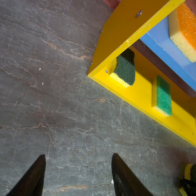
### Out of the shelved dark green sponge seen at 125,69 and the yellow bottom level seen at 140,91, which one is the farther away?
the yellow bottom level

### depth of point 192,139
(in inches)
19 inches

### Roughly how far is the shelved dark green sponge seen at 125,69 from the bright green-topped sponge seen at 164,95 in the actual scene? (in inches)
7 inches

